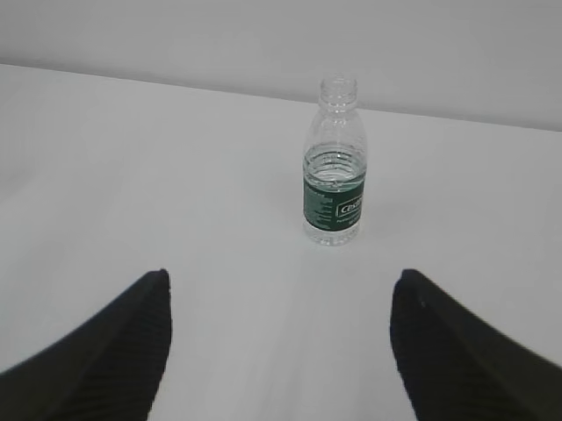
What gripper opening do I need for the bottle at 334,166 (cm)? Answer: ~5.7 cm
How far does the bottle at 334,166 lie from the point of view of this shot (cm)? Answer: ~37.6 cm
